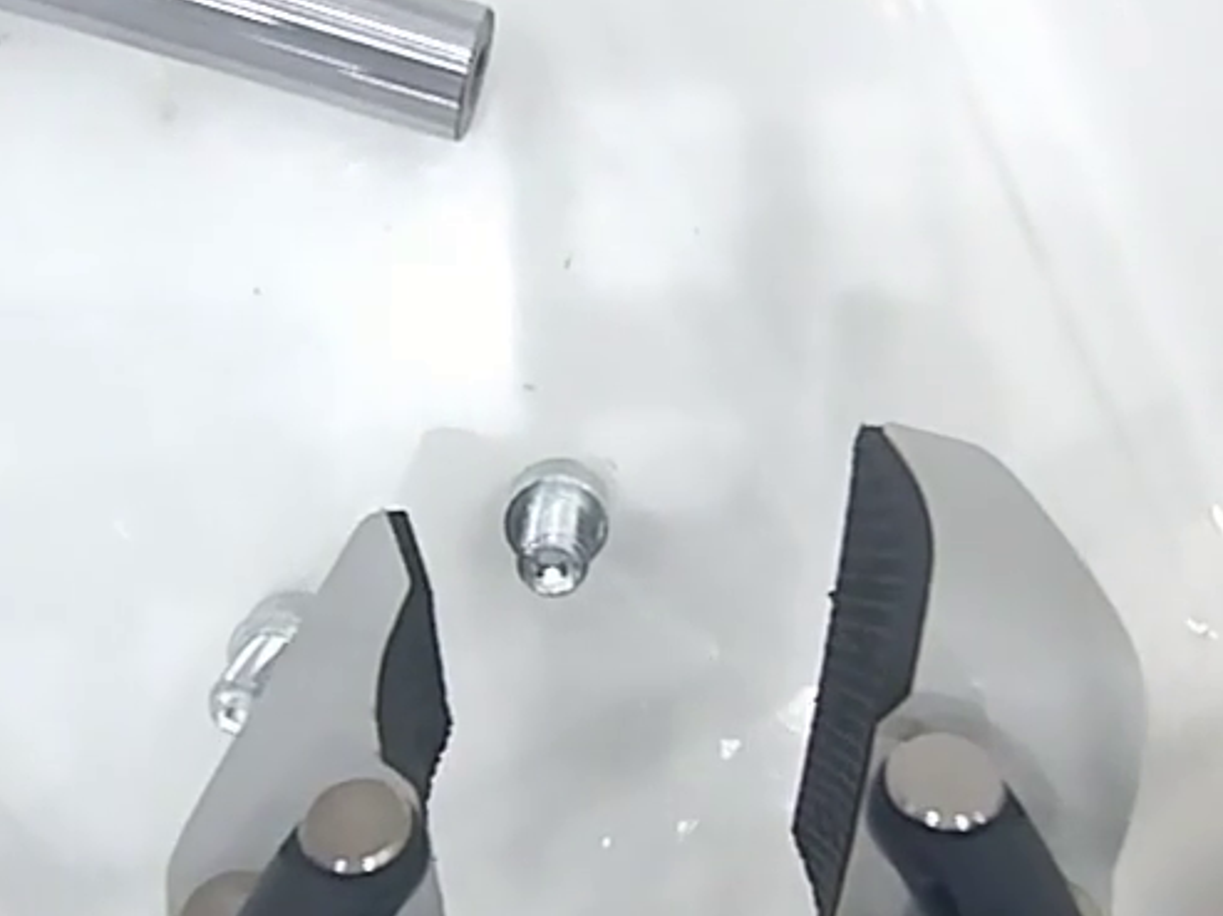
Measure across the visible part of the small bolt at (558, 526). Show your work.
Actual size ≈ 1.7 cm
Edge pixels: (558, 460), (558, 597)
Apparent size = 597 − 460 = 137 px
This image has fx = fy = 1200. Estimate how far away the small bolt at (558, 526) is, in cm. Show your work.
Depth = focal length × actual size / apparent size = 1200 × 1.7 / 137 = 14.9 cm
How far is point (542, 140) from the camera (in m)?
0.142
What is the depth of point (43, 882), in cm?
17.1
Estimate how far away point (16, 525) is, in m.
0.155
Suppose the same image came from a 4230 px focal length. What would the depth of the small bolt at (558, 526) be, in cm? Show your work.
Depth = focal length × actual size / apparent size = 4230 × 1.7 / 137 = 52.5 cm
